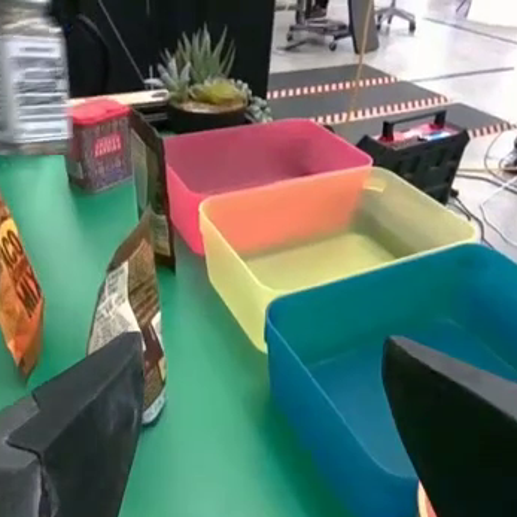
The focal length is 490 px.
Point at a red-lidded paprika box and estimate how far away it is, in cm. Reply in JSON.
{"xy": [99, 158], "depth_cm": 49.6}
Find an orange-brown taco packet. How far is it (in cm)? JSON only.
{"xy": [9, 273], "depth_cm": 28.7}
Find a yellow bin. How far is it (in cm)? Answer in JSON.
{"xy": [313, 230], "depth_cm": 44.7}
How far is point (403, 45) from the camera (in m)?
4.468
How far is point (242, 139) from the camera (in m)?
0.499
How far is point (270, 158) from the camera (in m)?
0.523
